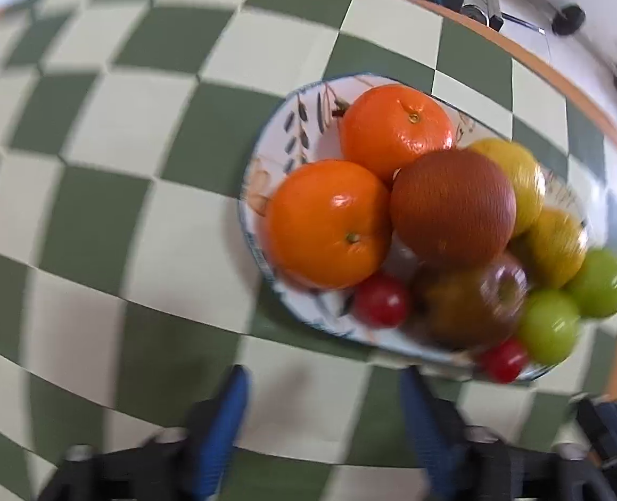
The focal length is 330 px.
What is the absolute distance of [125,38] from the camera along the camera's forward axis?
0.190 meters

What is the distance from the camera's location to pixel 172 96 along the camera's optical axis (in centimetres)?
19.3

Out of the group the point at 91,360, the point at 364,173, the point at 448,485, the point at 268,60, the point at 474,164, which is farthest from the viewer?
the point at 268,60

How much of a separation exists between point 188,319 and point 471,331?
6.28 inches

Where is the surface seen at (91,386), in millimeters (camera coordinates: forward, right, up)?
(171, -148, -86)

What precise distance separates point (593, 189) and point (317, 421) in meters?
0.352

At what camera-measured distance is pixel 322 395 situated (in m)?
0.192

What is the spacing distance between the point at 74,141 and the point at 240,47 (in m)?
0.136

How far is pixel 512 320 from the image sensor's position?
0.475 feet

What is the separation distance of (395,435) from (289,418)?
0.077m

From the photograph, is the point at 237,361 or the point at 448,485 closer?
the point at 448,485

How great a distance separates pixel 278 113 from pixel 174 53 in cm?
11.1

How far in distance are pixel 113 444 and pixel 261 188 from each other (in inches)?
7.88

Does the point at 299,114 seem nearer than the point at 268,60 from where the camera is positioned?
Yes

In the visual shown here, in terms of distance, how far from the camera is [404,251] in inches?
6.68

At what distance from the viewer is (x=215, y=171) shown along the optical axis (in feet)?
0.635

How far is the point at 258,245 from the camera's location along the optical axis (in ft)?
0.536

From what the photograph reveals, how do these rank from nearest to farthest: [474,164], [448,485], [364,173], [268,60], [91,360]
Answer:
[448,485]
[474,164]
[364,173]
[91,360]
[268,60]

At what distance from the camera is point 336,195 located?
138 millimetres

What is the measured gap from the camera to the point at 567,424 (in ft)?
0.729

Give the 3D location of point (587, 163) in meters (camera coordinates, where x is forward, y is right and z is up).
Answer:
(0.246, 0.296, 0.105)

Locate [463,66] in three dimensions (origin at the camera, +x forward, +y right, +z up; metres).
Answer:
(0.227, 0.130, 0.163)
